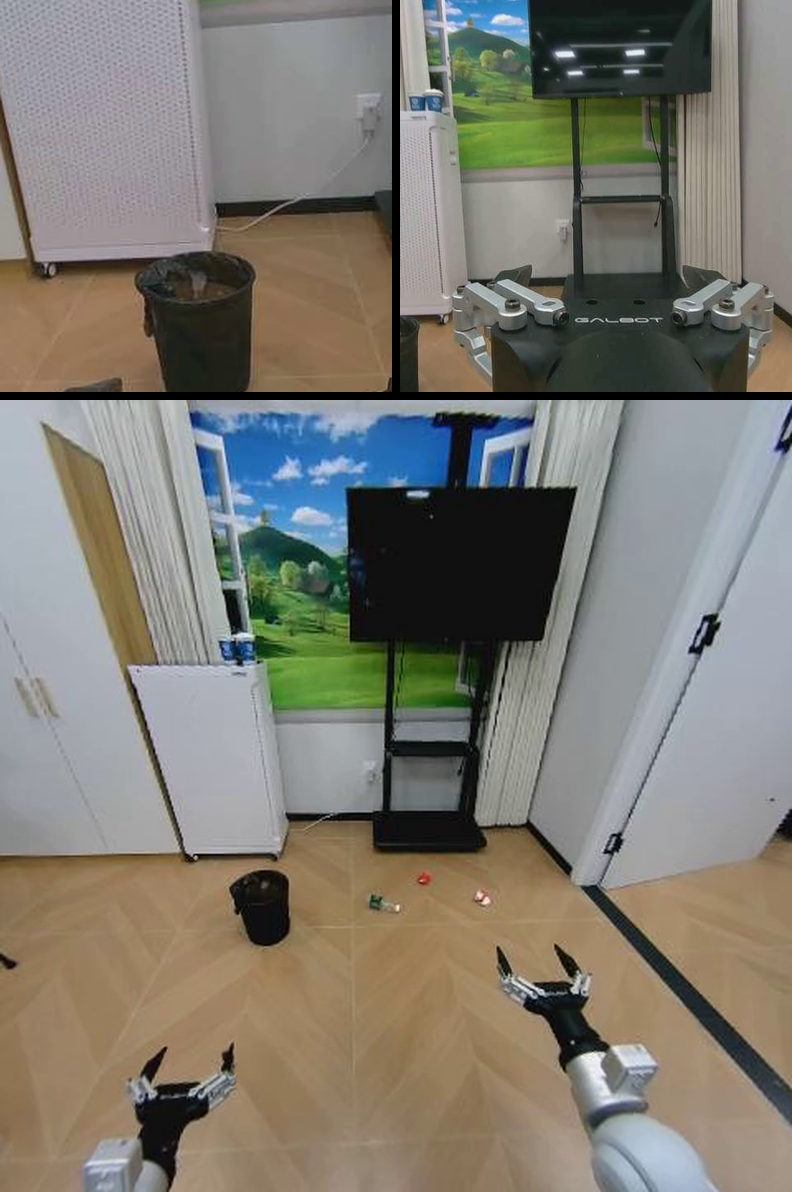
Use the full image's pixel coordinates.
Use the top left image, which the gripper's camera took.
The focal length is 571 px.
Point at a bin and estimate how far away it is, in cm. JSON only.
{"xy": [196, 329], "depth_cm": 108.2}
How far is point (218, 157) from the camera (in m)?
2.098
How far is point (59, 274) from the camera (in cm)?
181.2
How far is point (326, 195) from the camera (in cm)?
213.4
